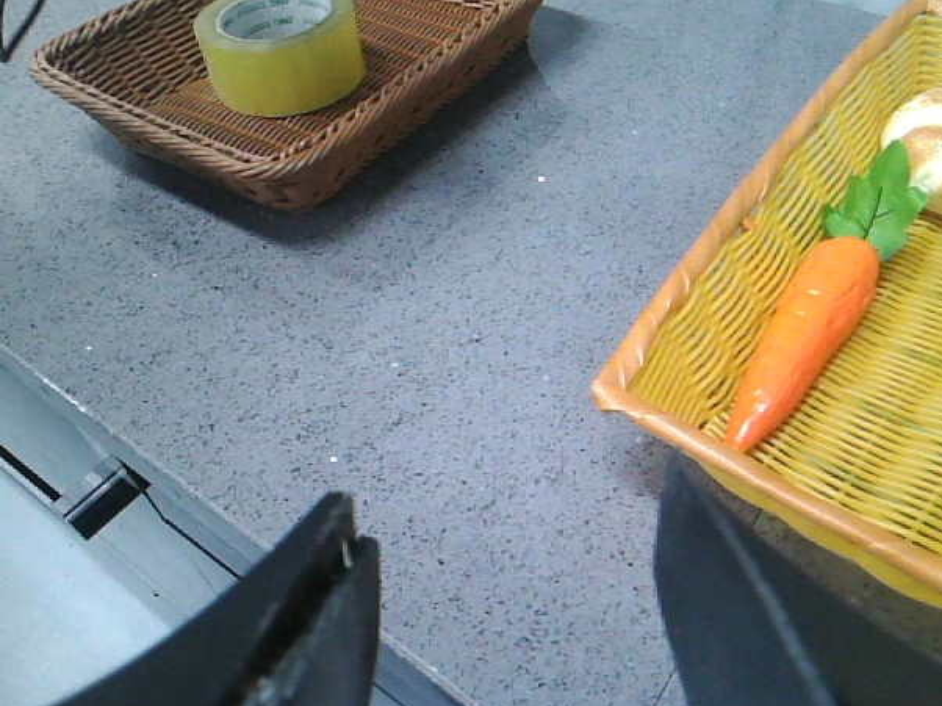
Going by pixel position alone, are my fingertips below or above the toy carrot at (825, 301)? The fingertips appear below the toy carrot at (825, 301) in the photo.
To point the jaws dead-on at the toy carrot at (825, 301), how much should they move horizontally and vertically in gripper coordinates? It's 15.3 cm to the right and 4.6 cm down.
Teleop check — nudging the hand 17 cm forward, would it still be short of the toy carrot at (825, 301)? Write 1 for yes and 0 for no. 1
